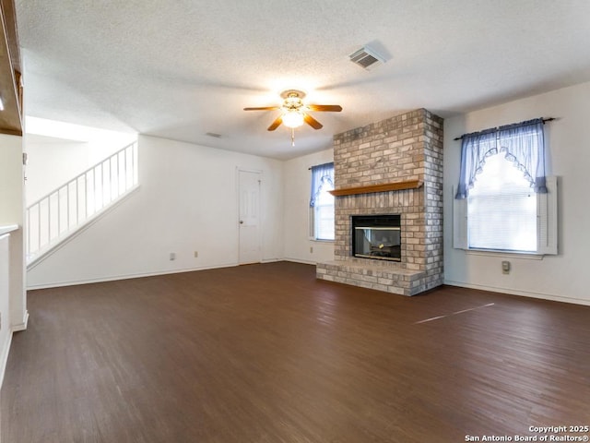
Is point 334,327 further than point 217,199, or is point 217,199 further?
point 217,199

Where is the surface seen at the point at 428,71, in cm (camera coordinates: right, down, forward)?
(148, -166, 315)

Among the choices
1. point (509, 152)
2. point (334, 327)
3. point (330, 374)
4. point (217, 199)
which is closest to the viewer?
point (330, 374)

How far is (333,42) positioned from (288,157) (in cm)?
475

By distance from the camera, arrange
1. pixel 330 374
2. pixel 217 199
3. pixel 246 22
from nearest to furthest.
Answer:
1. pixel 330 374
2. pixel 246 22
3. pixel 217 199

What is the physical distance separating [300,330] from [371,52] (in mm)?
2749

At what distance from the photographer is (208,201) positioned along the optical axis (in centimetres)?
632

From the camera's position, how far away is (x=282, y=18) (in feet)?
7.67

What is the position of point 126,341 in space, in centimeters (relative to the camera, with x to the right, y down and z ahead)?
(-149, 105, 251)

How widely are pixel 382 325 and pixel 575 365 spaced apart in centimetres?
140

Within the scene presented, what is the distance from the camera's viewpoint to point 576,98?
11.6 feet

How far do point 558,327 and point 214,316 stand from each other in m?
3.48

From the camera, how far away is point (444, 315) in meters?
3.14

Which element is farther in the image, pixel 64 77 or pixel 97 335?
pixel 64 77

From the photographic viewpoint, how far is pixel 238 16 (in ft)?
7.55

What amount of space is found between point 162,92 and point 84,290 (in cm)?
318

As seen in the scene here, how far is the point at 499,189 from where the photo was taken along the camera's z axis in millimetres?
4098

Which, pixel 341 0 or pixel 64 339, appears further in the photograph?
pixel 64 339

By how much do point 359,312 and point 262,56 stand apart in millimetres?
2921

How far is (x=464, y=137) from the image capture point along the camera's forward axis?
172 inches

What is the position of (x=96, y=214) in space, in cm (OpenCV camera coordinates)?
(-346, -12, 495)

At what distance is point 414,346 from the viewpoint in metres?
2.36

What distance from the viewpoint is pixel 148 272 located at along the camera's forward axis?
5.45 meters
